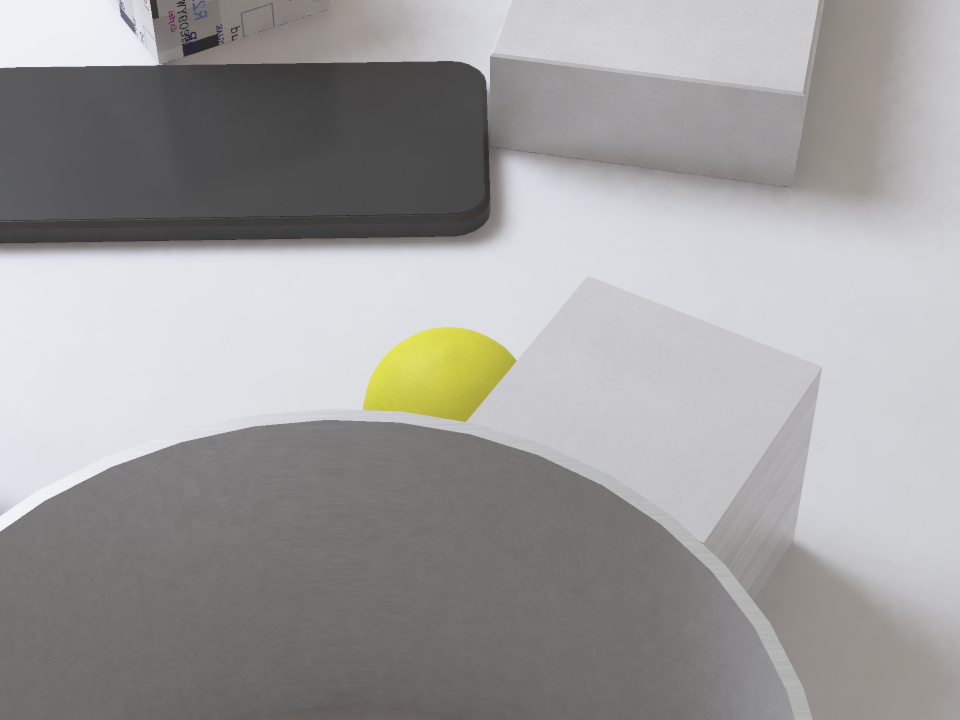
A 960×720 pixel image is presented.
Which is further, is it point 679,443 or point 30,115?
point 30,115

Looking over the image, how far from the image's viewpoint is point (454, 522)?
0.401 metres

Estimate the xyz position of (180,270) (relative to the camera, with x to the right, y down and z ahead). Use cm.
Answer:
(-8.5, -2.5, 55.9)

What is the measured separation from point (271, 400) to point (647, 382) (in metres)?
0.123

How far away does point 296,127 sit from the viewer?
0.593m

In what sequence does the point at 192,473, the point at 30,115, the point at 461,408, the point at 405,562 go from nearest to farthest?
1. the point at 192,473
2. the point at 405,562
3. the point at 461,408
4. the point at 30,115

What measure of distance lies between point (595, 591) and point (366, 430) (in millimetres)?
56

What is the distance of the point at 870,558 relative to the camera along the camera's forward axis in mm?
483

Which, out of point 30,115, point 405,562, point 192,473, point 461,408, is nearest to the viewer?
point 192,473

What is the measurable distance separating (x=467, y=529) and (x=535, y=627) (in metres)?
0.028

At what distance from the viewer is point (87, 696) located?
41.0 cm

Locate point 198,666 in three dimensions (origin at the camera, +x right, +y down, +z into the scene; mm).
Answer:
(-61, 66, 426)

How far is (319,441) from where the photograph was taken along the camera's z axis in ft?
1.277

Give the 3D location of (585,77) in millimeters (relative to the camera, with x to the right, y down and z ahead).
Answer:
(31, -82, 572)

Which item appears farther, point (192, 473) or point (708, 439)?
point (708, 439)

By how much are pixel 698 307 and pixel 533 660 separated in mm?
157

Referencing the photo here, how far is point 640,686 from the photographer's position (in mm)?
400

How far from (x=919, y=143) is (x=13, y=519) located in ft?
1.097

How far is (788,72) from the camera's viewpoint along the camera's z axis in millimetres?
567

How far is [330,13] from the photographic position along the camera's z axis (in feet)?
2.132

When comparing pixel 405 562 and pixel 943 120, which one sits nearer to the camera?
pixel 405 562

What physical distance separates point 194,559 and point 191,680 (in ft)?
0.123

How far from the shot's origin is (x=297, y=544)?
0.409 m
